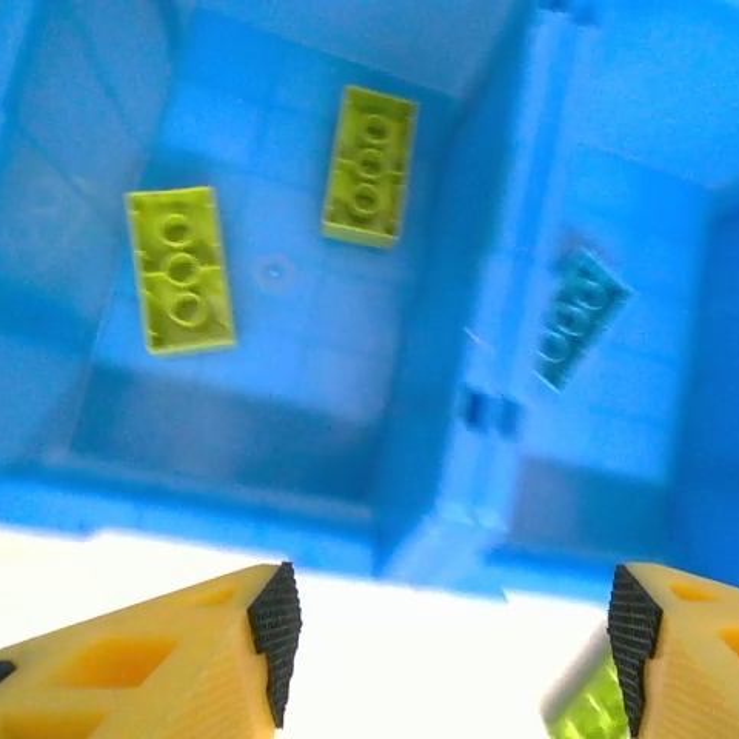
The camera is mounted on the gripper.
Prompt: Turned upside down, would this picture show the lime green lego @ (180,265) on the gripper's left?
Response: no

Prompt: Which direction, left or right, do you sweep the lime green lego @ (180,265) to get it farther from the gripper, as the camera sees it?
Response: left

